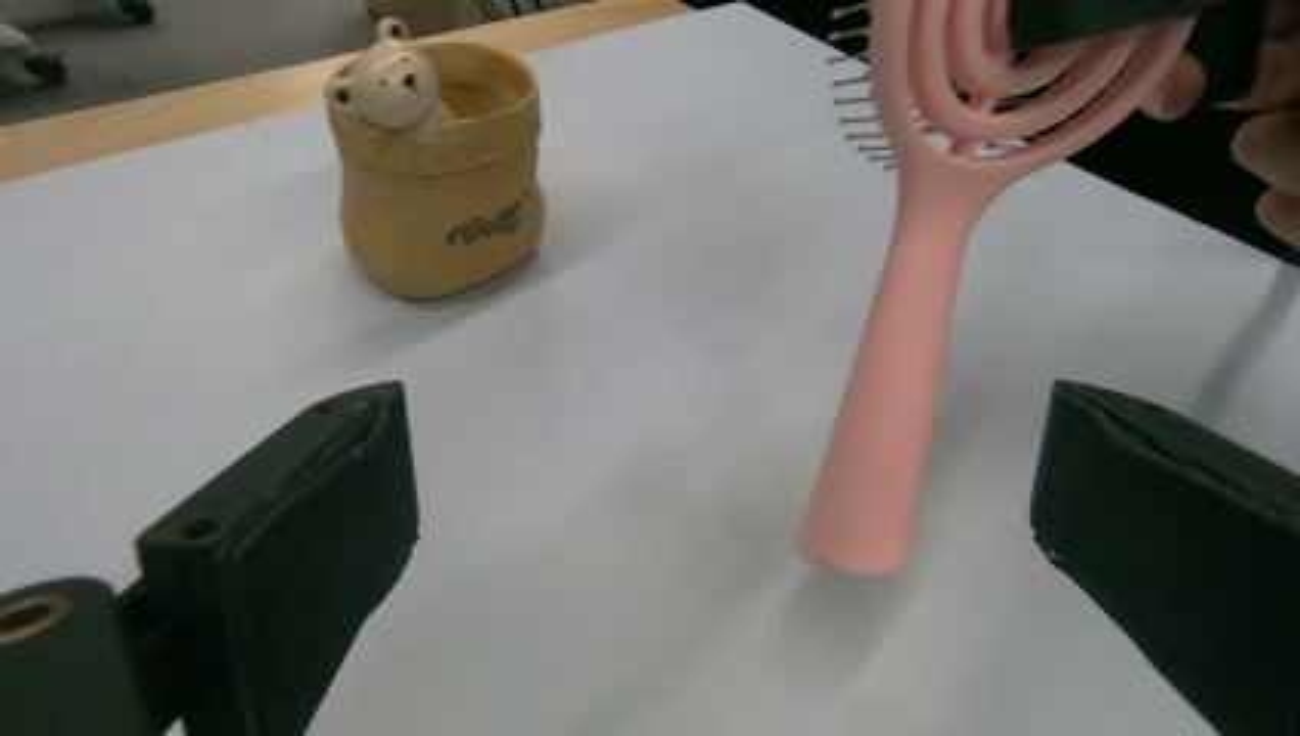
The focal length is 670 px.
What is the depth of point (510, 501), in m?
0.223
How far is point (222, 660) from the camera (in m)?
0.060
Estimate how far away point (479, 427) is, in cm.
24.1
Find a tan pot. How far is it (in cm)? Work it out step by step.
Position in the image: (446, 207)
Endpoints: (344, 174), (534, 164)
Size in the image = sqrt((534 - 344)^2 + (174 - 164)^2) = 190 px
Actual size: about 7.1 cm
Depth = focal length * actual size / size in the image = 670 * 7.1 / 190 = 25.0 cm
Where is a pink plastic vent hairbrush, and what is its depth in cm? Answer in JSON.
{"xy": [991, 111], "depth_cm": 14.8}
